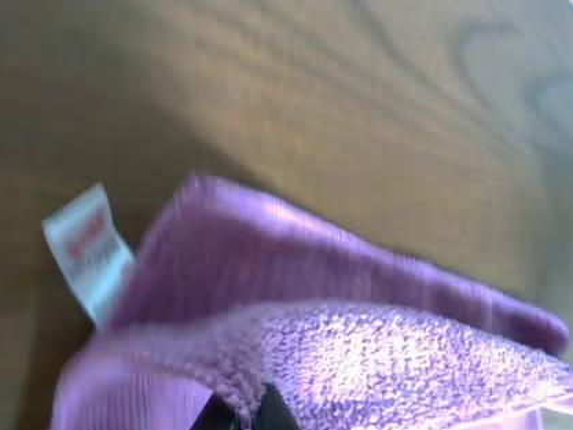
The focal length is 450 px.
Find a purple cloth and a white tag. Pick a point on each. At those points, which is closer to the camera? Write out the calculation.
Purple cloth: at (401, 355), depth ≈ 18.8 cm
White tag: at (88, 246), depth ≈ 13.4 cm
Depths: 13.4 < 18.8
Closer to the camera: white tag
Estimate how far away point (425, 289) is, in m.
0.230
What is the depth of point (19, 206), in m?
0.123
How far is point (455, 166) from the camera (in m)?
0.259
